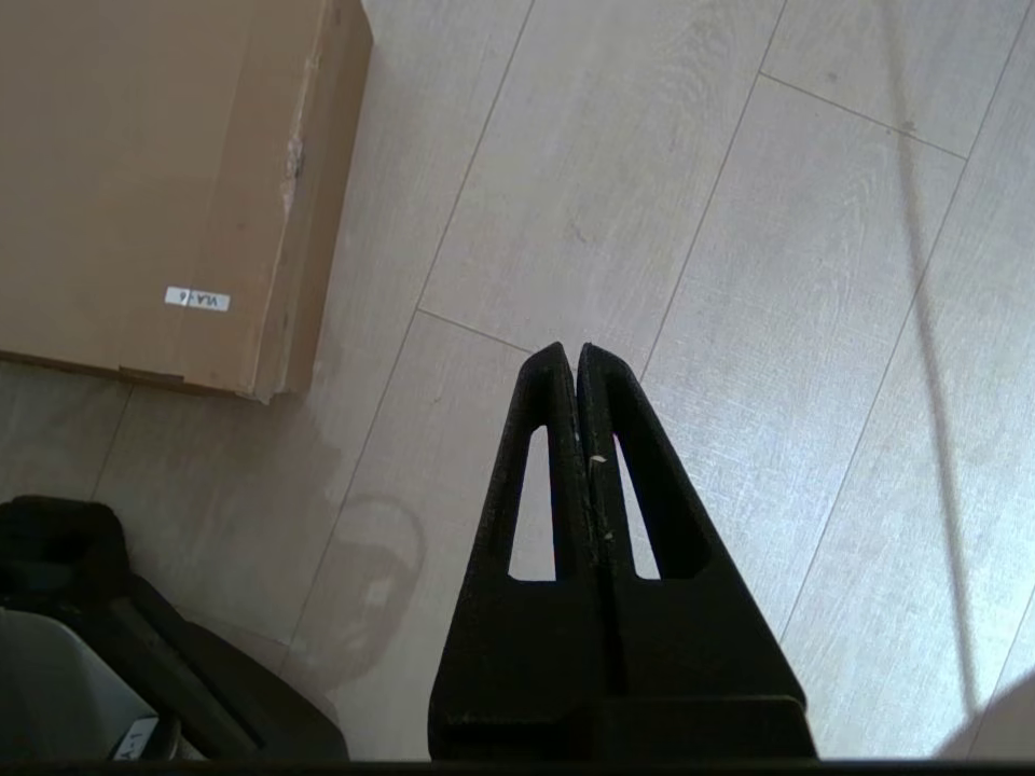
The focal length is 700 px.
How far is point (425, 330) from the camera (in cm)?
63.6
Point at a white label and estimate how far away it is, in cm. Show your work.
Pixel: (190, 298)
Edges: (165, 294), (228, 303)
Size in pixels = √((228 − 165)² + (303 − 294)²) = 64 px
Actual size ≈ 4.2 cm
Depth = focal length × actual size / size in pixels = 700 × 4.2 / 64 = 45.9 cm
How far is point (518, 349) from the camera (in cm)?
63.9
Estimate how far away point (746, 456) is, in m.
0.661
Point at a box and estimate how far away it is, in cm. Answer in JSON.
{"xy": [88, 147], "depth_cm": 46.2}
